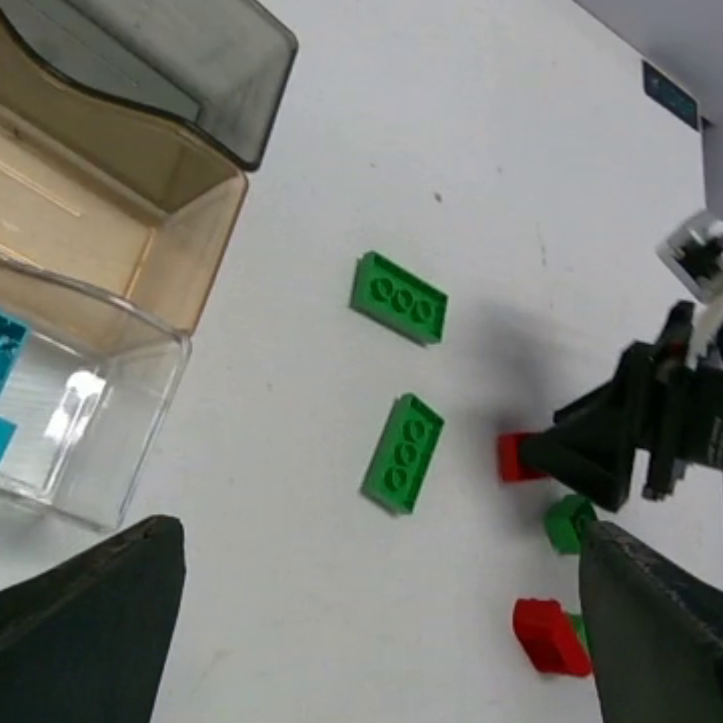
(1) How far does the dark green lego near (x=409, y=439) sit to either side of the jaws in m?
Solution: Should be 0.006 m to the right.
(2) From the fingertips, how far forward (along the gripper axis) is the dark green lego near (x=409, y=439) in m?
Solution: Still 0.214 m.
